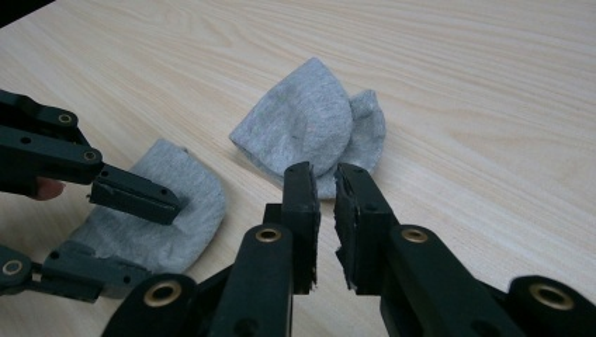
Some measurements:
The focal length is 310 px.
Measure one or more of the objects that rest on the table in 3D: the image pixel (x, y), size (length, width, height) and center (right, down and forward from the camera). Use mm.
gray fabric cap: [307, 115]; [68, 64, 35]; [0, -22, 182] mm

